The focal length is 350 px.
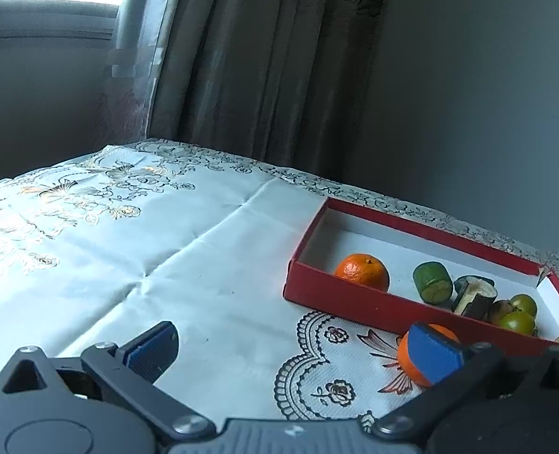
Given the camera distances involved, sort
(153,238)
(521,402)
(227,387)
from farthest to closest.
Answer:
(153,238)
(227,387)
(521,402)

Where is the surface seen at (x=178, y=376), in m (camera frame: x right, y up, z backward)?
(-0.057, -0.082, -0.175)

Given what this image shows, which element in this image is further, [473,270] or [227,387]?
[473,270]

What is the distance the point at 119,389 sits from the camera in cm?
7.1

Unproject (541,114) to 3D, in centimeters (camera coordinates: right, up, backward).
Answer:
(86.9, 38.8, -88.1)

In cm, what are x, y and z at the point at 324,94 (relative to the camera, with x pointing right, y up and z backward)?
(14.8, 45.1, -112.3)

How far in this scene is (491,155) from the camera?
1014 mm

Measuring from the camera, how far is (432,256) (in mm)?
394

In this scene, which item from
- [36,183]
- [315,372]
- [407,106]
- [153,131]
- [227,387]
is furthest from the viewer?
[407,106]

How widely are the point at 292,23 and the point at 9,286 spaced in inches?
34.21

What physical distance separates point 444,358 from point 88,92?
0.840m

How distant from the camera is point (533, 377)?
0.064 m

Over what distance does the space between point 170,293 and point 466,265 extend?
1.127ft

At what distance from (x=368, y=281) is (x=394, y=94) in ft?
3.658

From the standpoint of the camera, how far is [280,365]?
0.658 ft

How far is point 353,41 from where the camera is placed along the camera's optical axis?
111.0 cm

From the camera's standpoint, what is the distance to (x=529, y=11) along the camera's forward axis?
2.638ft

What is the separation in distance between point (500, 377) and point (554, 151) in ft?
3.959

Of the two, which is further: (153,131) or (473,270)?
(153,131)

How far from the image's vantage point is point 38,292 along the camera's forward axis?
0.660 ft

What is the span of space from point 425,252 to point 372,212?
3.25 inches

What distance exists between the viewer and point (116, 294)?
0.225m
